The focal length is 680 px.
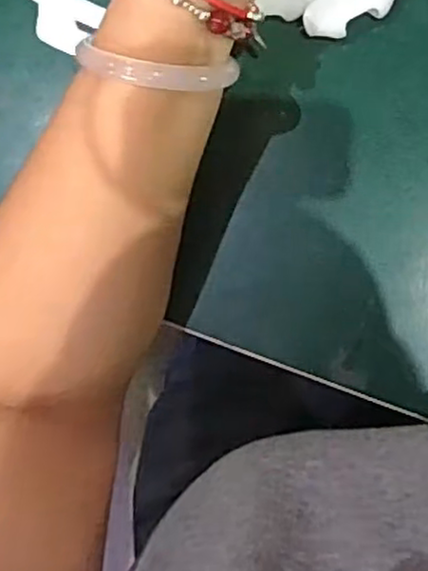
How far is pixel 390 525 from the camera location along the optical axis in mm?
273

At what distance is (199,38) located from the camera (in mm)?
266

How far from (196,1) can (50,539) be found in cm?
20.8

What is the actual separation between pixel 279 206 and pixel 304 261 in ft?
0.100

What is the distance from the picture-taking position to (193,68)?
0.273 m

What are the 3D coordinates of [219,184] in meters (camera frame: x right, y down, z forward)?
(0.003, -0.052, 0.349)

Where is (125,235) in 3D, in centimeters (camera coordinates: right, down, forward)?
(-3.6, -2.3, 29.9)

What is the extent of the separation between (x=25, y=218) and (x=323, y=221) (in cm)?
13.9

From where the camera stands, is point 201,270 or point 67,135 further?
point 201,270

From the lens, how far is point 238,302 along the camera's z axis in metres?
0.353

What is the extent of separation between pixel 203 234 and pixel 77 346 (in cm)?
8.3

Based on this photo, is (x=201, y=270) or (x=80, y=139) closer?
(x=80, y=139)

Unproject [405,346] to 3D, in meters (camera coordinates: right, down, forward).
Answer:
(0.096, 0.030, 0.340)

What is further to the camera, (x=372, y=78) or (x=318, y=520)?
(x=372, y=78)

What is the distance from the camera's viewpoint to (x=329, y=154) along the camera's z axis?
33.7 centimetres

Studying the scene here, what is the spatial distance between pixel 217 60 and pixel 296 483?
177 mm

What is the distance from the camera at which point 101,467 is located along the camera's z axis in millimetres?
328

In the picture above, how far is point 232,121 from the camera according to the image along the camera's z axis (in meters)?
0.348

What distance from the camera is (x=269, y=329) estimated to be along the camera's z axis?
35.2 cm

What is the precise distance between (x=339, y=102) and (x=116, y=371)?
167mm

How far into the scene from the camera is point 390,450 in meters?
0.297
